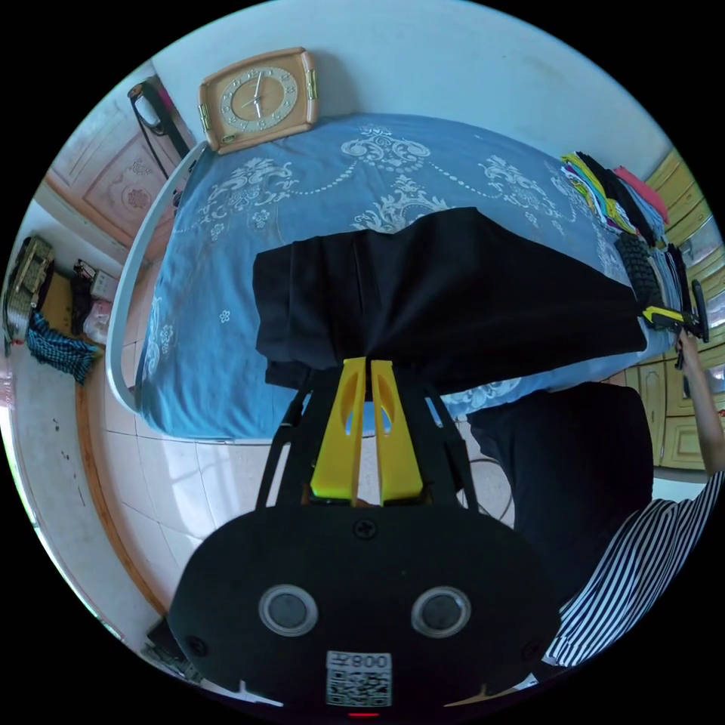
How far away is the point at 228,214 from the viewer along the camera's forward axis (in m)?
0.462

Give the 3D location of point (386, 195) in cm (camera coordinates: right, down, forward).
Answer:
(5.1, -48.4, 47.4)

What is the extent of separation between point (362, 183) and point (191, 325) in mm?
612

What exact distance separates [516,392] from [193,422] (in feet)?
2.463

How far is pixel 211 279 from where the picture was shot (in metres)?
0.433

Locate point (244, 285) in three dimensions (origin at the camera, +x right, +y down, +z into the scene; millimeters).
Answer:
(-293, -196, 430)

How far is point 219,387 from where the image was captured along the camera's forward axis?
1.308 ft

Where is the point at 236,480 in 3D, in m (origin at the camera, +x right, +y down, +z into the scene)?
(-0.808, 0.688, 1.053)

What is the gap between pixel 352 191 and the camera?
1.555 ft

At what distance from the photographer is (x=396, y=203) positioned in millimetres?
470

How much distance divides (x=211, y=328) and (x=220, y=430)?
23.8 centimetres

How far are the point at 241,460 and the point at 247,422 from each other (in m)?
0.936

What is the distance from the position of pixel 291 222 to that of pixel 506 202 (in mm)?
688

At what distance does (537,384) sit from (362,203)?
0.640 m

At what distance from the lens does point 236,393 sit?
39.9cm

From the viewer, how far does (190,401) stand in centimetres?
39.1

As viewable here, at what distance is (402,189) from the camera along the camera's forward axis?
47.8 centimetres

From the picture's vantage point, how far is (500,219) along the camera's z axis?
47.3 centimetres
